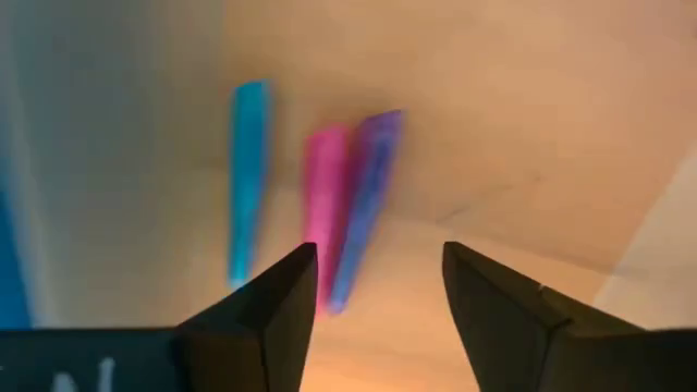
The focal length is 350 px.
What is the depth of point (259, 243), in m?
0.148
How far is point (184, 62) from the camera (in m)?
0.121
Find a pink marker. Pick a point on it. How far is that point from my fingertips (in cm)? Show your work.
Where the fingertips would meet: pixel (384, 260), depth ~ 11.0 cm
Pink marker: pixel (328, 143), depth ~ 12.2 cm
Forward = object depth - fingertip depth = 12.2 - 11.0 = 1.2 cm
Right of the fingertips ~ -1.8 cm
Down from the fingertips ~ -3.8 cm
Total distance = sqrt(forward**2 + right**2 + down**2) = sqrt(1.2**2 + (-1.8)**2 + (-3.8)**2) = 4.4 cm
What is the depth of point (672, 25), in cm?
10.6
